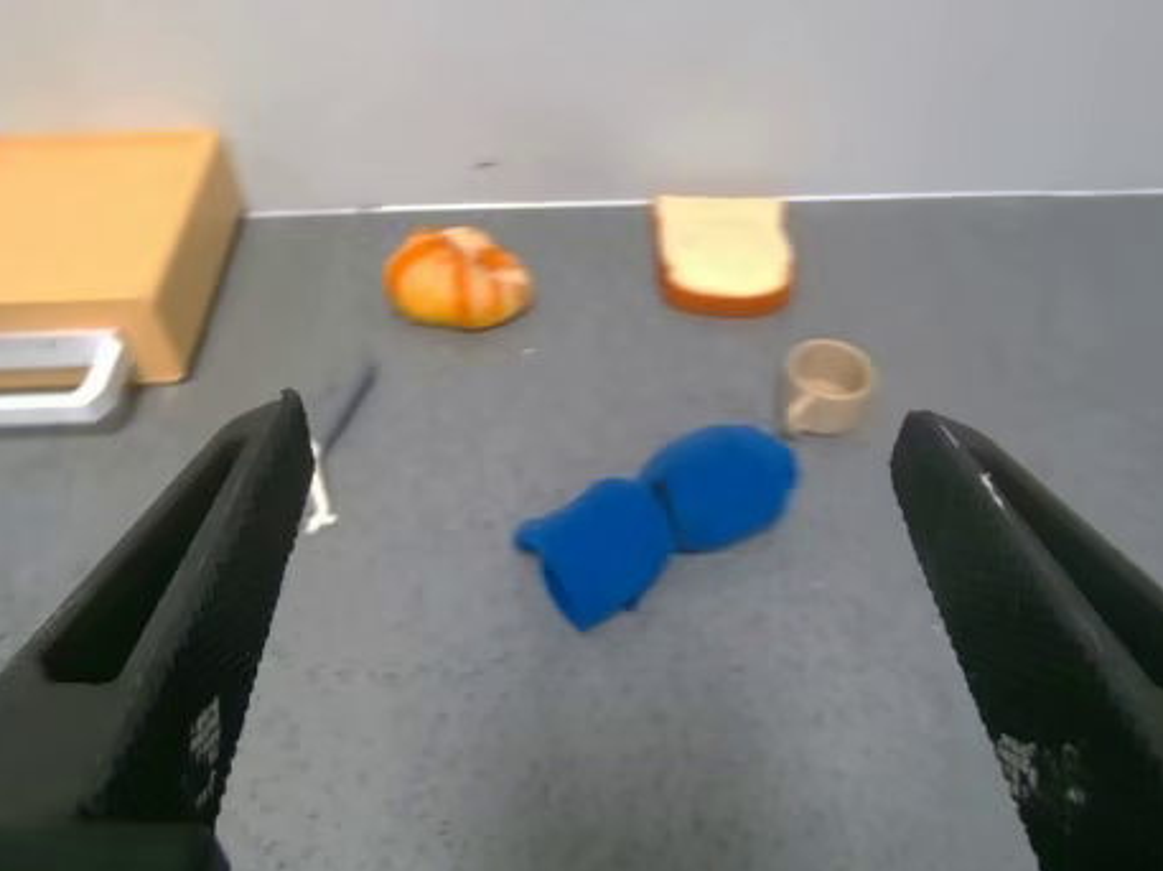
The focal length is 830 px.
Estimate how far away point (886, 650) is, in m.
0.443
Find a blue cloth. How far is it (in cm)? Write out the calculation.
Pixel: (604, 543)
Opposite edges: (547, 582), (662, 515)
Apparent span = √((662 − 547)² + (582 − 515)²) = 133 px
True span ≈ 7.0 cm
Depth = focal length × true span / apparent span = 830 × 7.0 / 133 = 43.7 cm
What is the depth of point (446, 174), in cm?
68.9
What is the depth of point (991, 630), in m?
0.098
